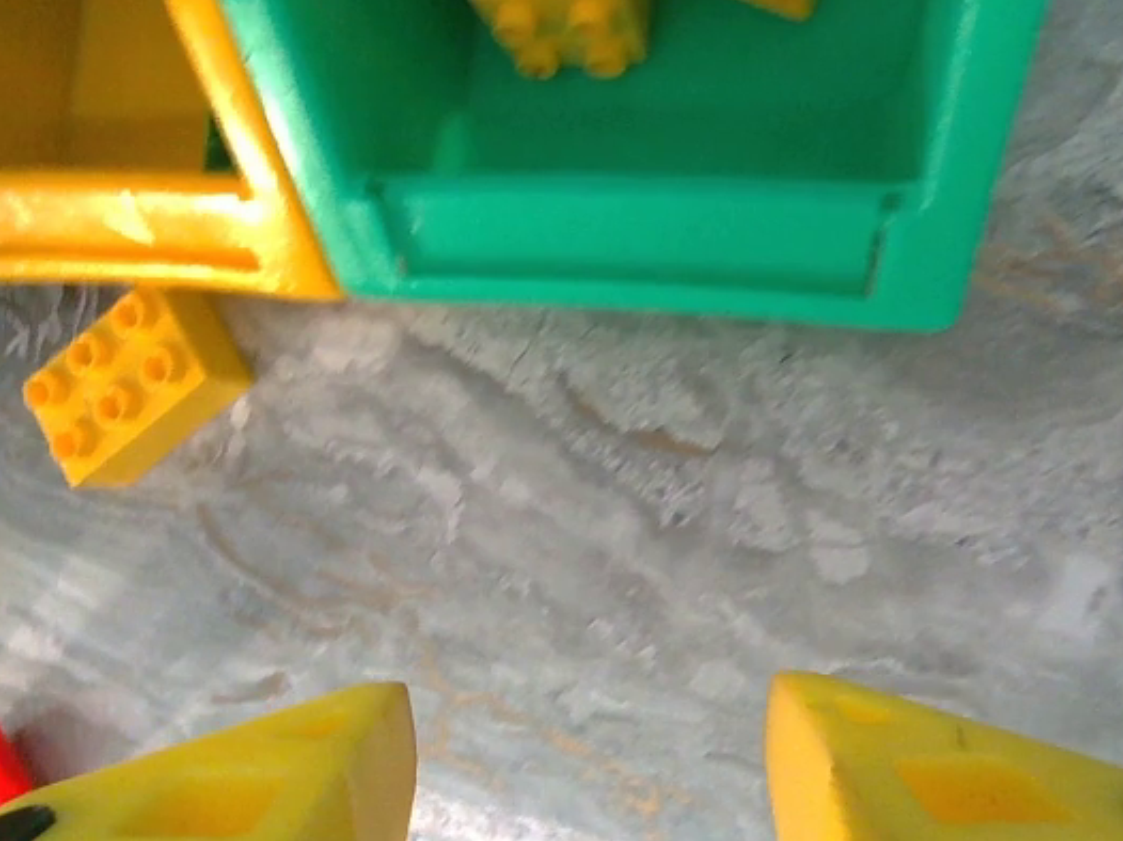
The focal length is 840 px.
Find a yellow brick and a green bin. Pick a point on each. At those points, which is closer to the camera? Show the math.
Yellow brick: at (133, 387), depth ≈ 20.3 cm
Green bin: at (622, 242), depth ≈ 15.2 cm
Comparison: 15.2 < 20.3
Closer to the camera: green bin
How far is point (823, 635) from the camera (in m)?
0.18
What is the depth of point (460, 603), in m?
0.20
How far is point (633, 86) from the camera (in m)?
0.19
